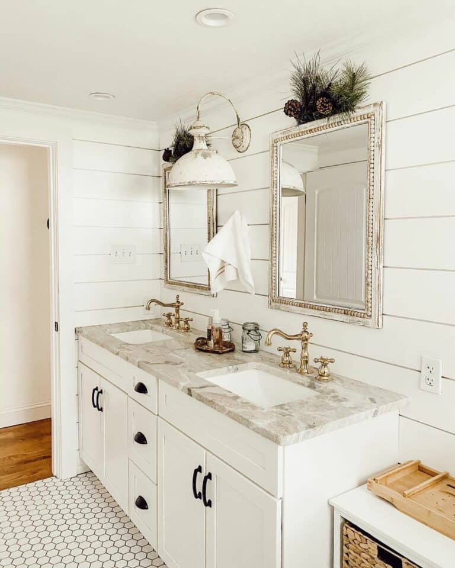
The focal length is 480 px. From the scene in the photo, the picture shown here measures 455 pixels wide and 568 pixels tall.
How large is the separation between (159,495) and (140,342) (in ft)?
3.66

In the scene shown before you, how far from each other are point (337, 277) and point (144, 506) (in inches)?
53.1

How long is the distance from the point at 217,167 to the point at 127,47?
1.91 ft

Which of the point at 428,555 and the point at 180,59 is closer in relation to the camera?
the point at 428,555

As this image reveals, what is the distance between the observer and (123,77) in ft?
7.39

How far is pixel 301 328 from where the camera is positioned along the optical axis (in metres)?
2.10

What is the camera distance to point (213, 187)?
87.0 inches

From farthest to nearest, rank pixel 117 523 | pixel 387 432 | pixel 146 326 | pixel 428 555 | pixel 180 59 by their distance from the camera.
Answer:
1. pixel 146 326
2. pixel 117 523
3. pixel 180 59
4. pixel 387 432
5. pixel 428 555

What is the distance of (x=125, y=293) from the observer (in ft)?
10.2

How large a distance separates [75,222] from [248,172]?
1143 millimetres

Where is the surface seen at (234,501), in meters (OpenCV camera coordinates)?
(0.02, 0.71, 1.57)

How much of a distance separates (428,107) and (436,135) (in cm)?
10

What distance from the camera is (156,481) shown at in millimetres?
2076

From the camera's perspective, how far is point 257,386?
2.11 m

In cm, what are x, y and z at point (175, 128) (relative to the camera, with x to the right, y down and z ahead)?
(-32, -95, 296)

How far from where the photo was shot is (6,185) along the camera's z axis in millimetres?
3594

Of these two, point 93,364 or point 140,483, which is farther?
point 93,364

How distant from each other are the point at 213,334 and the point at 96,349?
761 millimetres

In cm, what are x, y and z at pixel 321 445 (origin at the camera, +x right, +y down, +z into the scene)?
(29, 49, 147)

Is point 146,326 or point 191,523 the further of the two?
point 146,326

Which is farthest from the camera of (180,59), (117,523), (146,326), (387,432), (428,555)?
(146,326)

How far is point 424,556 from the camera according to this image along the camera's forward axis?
1265 mm

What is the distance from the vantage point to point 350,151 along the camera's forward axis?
5.98 feet
